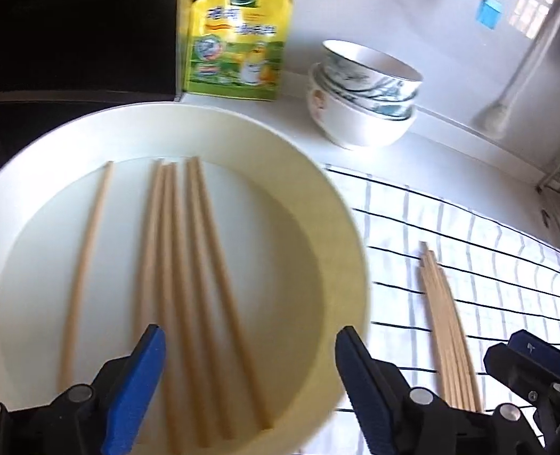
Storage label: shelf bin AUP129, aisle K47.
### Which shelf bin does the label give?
The label gives shelf bin AUP129.

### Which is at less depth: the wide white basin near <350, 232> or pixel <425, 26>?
The wide white basin near <350, 232> and pixel <425, 26> differ in depth, and the closer of them is the wide white basin near <350, 232>.

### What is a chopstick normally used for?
It is used as one of a pair to pick up food.

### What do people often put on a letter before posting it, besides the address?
A postage stamp.

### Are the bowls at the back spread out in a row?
No, they're stacked up.

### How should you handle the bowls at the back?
Gently, keeping them upright.

